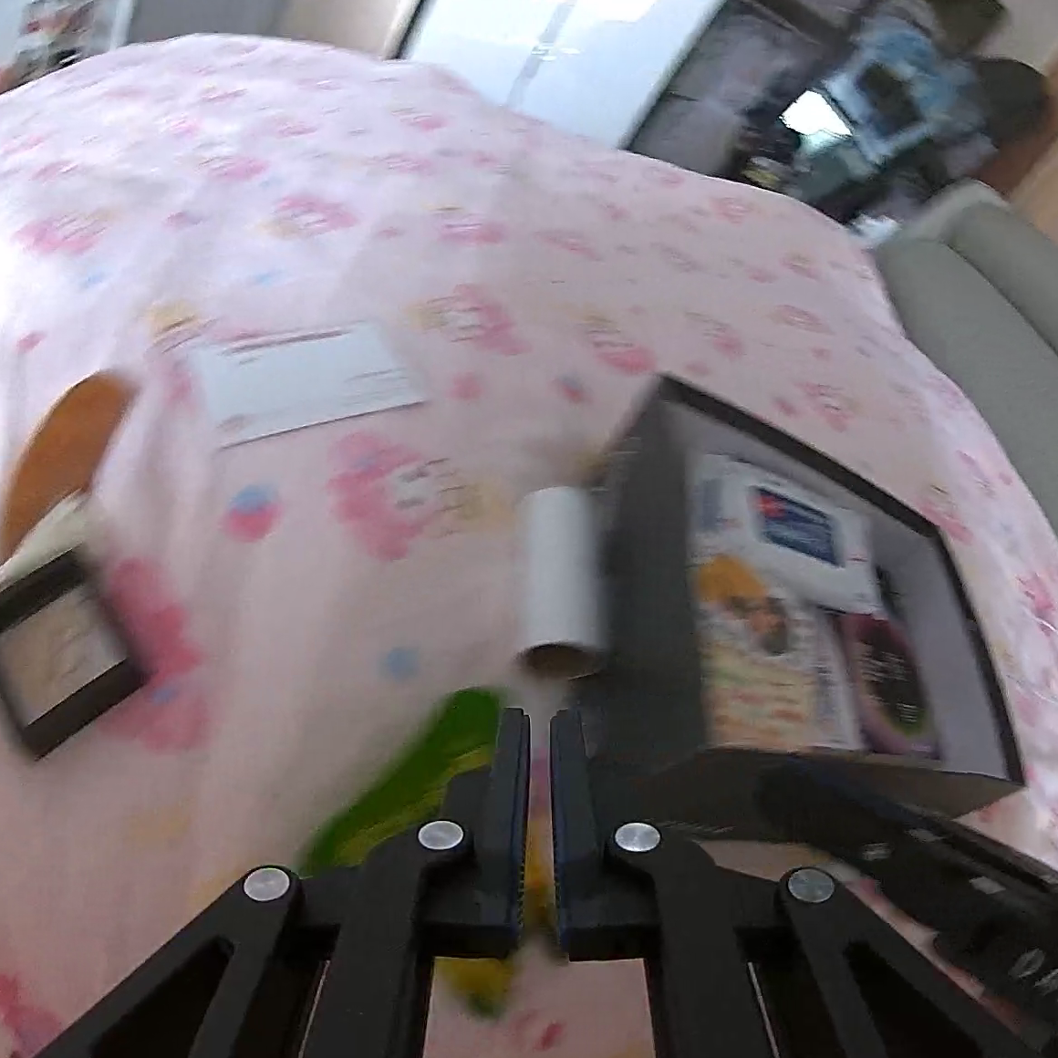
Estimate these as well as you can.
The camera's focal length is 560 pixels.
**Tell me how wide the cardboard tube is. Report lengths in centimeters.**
4.2 cm

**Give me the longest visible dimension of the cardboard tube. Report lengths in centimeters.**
10.8 cm

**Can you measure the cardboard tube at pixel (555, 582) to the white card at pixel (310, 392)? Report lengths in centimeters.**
18.6 cm

